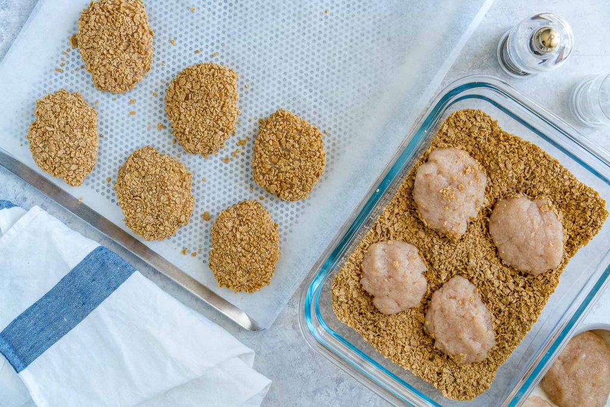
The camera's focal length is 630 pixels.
Depth of pixel [344, 146] from the viewer?
=> Approximately 17.8 inches
Please report the distance between the lens and the raw chicken nugget at [65, 136].
=> Approximately 17.4 inches
how far is the raw chicken patty at [450, 190] from the raw chicken nugget at [65, 136] in real life
=> Approximately 10.5 inches
Distance of pixel [351, 56] from the lens?
=> Approximately 17.7 inches
